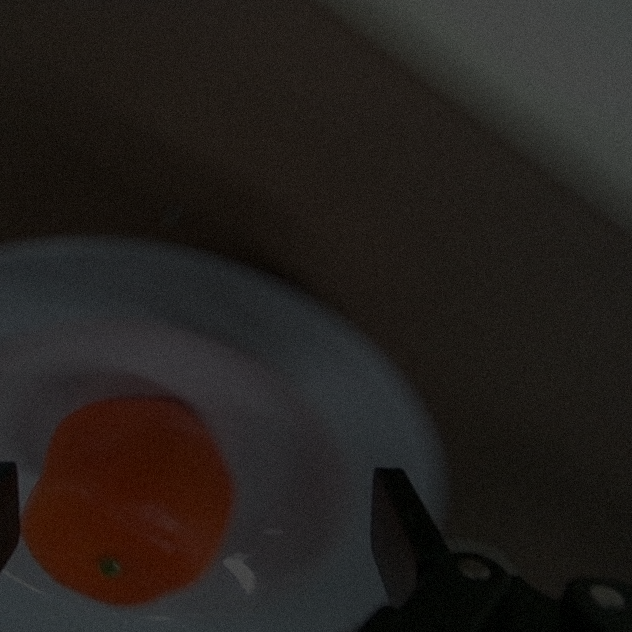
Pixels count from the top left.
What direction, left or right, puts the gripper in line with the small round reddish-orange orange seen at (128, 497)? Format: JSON {"estimate": "left"}
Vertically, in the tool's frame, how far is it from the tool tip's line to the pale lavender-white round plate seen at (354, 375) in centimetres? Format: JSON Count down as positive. {"down_cm": -2.5}
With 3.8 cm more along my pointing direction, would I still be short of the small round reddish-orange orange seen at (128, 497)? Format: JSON {"estimate": false}
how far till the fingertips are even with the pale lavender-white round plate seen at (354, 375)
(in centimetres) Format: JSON {"estimate_cm": 3.6}
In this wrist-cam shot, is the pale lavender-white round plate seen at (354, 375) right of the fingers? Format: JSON {"estimate": true}
